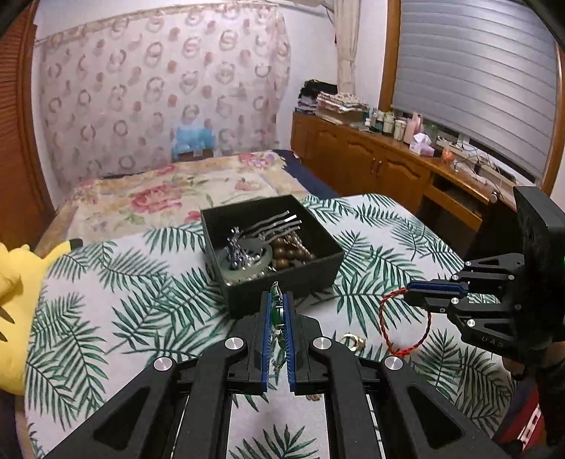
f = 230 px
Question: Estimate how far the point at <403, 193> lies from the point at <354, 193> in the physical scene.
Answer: 1.5 ft

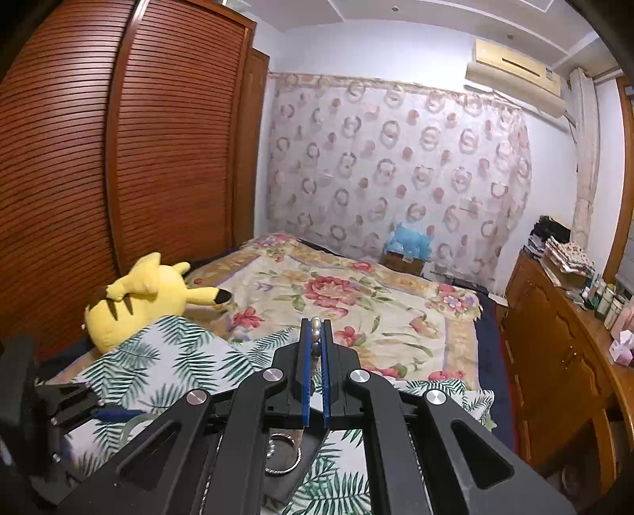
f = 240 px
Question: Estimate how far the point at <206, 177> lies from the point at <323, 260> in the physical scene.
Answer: 2.6 ft

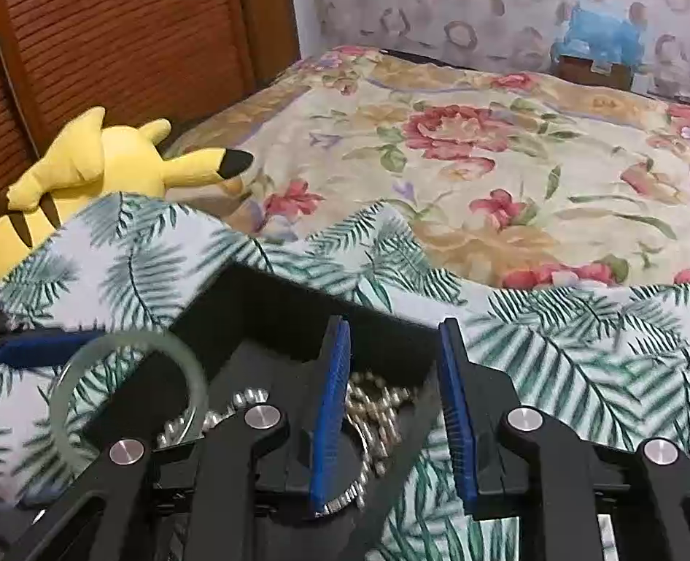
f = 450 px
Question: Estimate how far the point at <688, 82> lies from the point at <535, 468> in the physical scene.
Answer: 6.6 ft

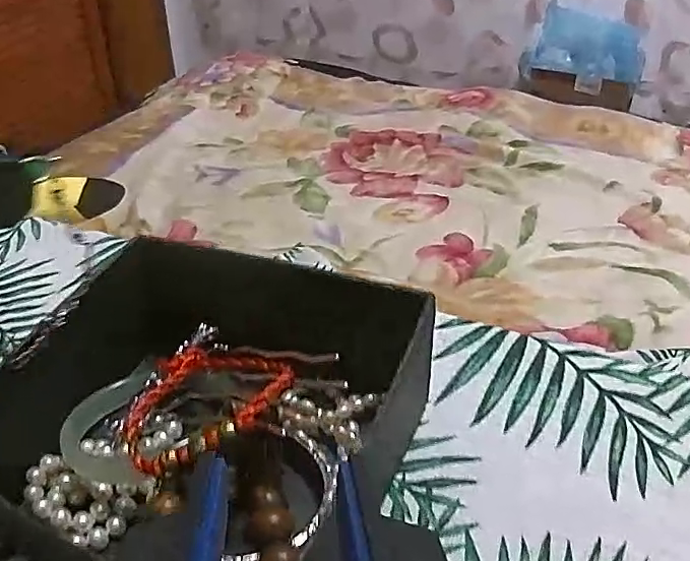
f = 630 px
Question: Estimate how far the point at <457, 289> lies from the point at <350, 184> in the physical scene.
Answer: 1.1 ft

